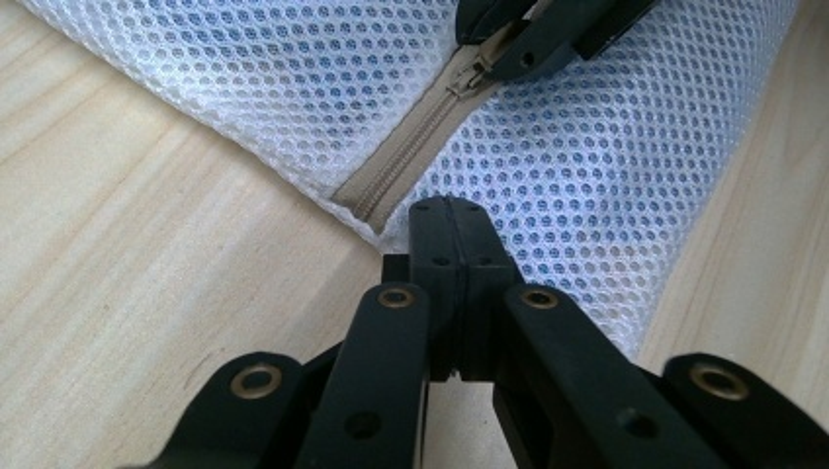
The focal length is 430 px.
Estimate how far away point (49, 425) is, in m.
0.091
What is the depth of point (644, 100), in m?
0.117
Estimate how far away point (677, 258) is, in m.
0.116
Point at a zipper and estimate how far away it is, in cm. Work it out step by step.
Position in the image: (370, 194)
Endpoints: (355, 215), (508, 25)
Apparent span = √((508 - 355)² + (215 - 25)²) = 244 px
Actual span ≈ 6.5 cm
Depth = focal length × actual span / apparent span = 430 × 6.5 / 244 = 11.5 cm
